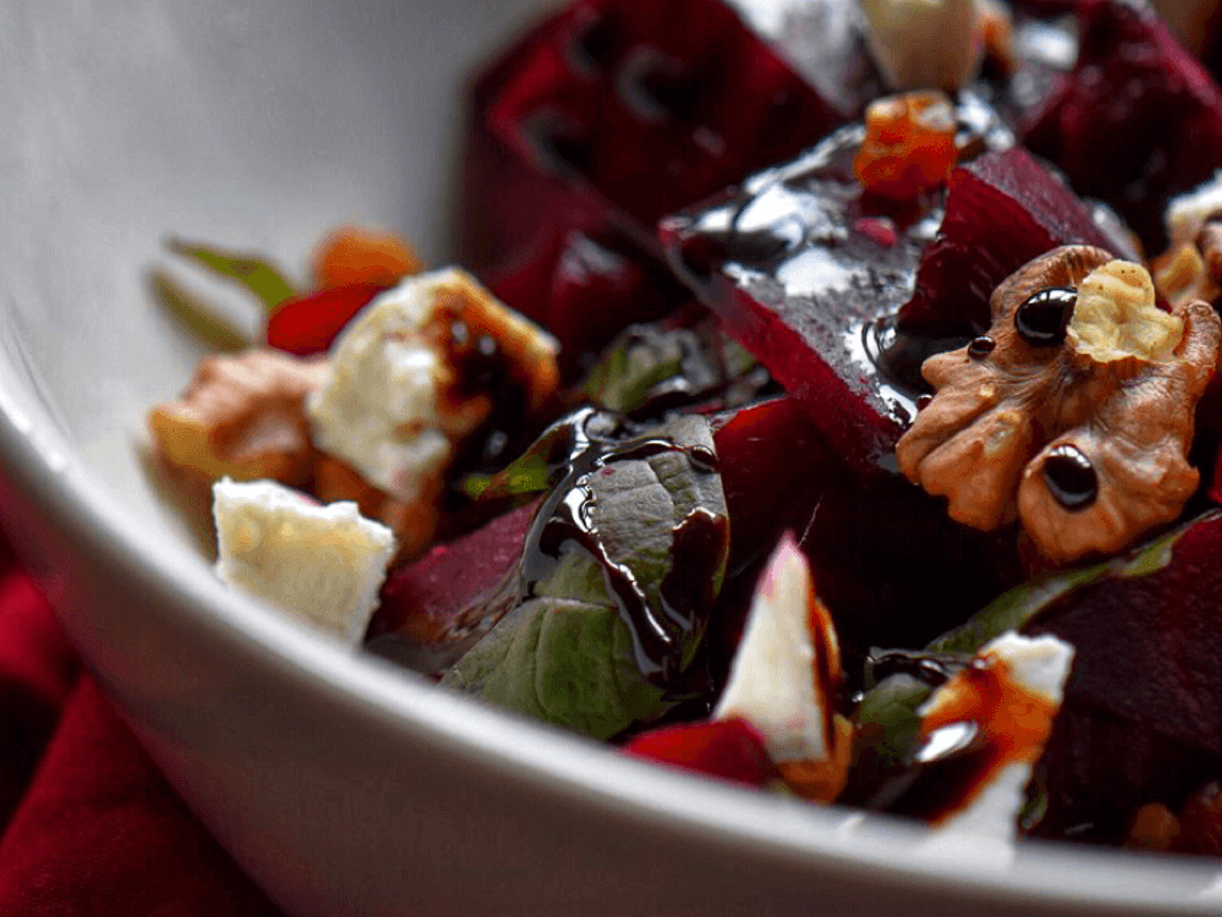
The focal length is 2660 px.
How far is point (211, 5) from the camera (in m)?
0.245
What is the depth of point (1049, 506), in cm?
17.4
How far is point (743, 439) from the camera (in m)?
0.189
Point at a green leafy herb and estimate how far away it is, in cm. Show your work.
Location: (614, 588)
Endpoints: (543, 716), (705, 423)
Size in pixels = sqrt((705 - 543)**2 + (716 - 423)**2) = 335 px
Physical size ~ 2.2 cm
Distance = focal length * physical size / size in pixels = 2660 * 2.2 / 335 = 17.5 cm
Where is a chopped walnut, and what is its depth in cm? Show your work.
Location: (1063, 413)
Endpoints: (933, 493), (1218, 321)
Size in pixels = sqrt((1218 - 933)**2 + (493 - 321)**2) = 333 px
Physical size ~ 2.2 cm
Distance = focal length * physical size / size in pixels = 2660 * 2.2 / 333 = 17.6 cm
